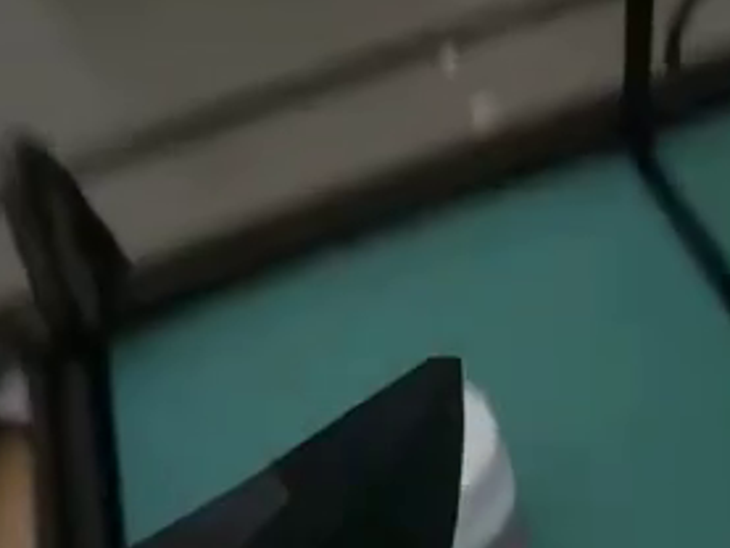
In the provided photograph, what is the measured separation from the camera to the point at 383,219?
13.40 inches

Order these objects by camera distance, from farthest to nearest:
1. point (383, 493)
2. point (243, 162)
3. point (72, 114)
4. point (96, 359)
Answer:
point (72, 114) → point (243, 162) → point (96, 359) → point (383, 493)

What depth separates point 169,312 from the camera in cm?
33.9

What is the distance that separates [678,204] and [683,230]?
13mm

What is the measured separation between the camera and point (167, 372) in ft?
1.058

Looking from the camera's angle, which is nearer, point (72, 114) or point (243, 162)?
point (243, 162)

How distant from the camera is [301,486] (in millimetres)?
75

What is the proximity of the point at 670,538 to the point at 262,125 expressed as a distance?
1472 mm

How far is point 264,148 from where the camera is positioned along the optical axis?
1603 mm

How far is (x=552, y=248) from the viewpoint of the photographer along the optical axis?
12.34 inches

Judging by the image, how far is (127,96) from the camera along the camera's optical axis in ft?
5.867

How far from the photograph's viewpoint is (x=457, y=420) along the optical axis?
10.2cm

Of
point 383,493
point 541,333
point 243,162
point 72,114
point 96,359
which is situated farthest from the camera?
point 72,114

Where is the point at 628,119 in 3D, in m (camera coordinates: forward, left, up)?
(0.338, -0.108, 0.064)

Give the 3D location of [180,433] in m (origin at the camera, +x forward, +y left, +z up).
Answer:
(0.306, 0.059, -0.053)

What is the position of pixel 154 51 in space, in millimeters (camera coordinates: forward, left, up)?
(1855, 413, 453)

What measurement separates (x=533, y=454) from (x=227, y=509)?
0.209 metres

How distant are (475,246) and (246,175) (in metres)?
1.281

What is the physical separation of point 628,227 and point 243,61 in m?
1.551

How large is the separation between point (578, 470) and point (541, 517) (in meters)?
0.019

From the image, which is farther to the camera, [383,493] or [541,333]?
[541,333]

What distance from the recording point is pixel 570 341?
288 mm

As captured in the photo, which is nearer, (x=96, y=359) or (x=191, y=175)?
(x=96, y=359)
